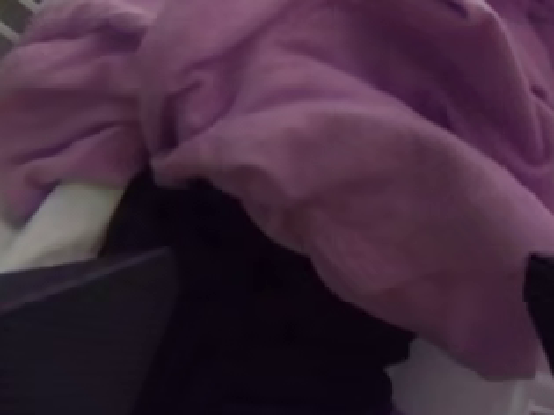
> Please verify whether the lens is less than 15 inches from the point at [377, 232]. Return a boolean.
True
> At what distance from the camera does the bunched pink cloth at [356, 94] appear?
7.2 inches
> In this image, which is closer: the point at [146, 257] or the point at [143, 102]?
The point at [146, 257]
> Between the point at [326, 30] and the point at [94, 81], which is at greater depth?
The point at [94, 81]
